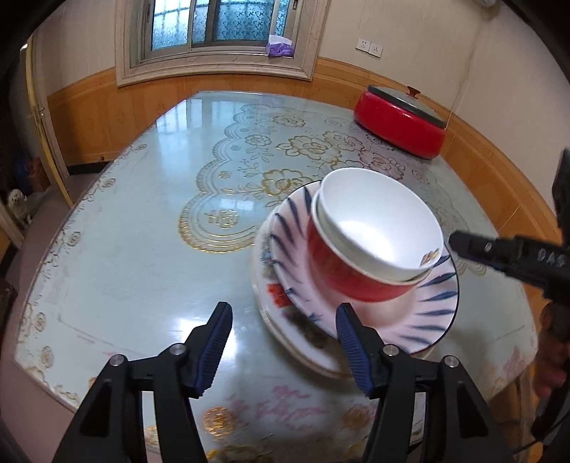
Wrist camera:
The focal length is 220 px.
### Where along the depth axis is the white bowl @ (377, 228), counting from the camera? Measure in centimeters.
It's about 18.4 cm away.

### Does the red lidded pot @ (402, 124) appear deeper in the image than the red bowl @ (341, 274)? Reply YES or NO.
YES

### I'm trying to figure out if the point at (226, 178) or the blue-striped plate @ (420, 313) is closer to the camera. Which?
Going with the blue-striped plate @ (420, 313).

### depth from camera for the glossy round table @ (142, 232)
Measure in centimeters.
Roughly 23.1 cm from the viewpoint.

### The point at (303, 337) further away than the point at (178, 294)? Reply YES or NO.
NO

### please estimate depth for the point at (211, 240)
Measure in centimeters.
Maybe 24.0 cm.

### What distance separates the point at (294, 136) from the camera? Measure in centimeters.
It's roughly 44.2 cm from the lens.

### How far from the camera would you say the point at (368, 321) is? Measure in centimeters.
Looks like 16.2 cm.

